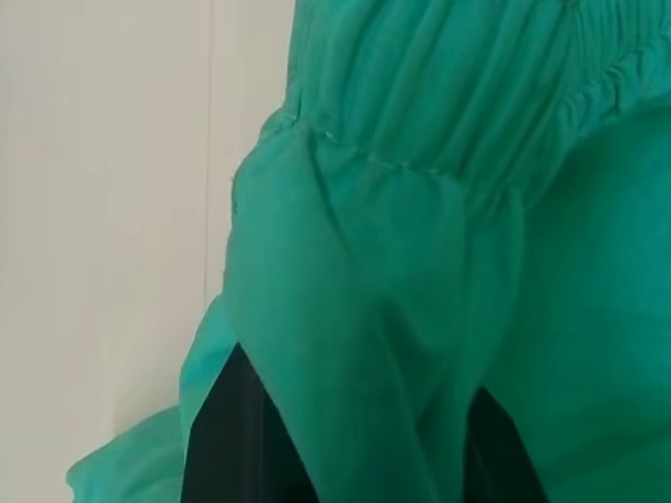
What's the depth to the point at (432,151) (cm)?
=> 6.7 cm.
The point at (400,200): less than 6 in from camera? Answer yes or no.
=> Yes.
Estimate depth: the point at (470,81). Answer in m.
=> 0.067 m.
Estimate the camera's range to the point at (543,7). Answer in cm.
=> 6.9 cm.
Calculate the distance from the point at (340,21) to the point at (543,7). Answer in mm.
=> 22 mm.
